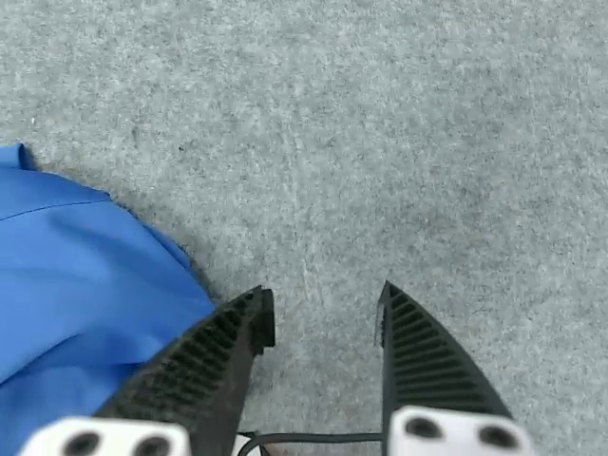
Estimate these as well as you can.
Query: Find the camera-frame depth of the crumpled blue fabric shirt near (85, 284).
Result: Approximately 19.7 cm
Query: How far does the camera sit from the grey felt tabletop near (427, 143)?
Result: Approximately 28.7 cm
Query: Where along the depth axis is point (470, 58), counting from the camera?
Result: Approximately 29.8 cm
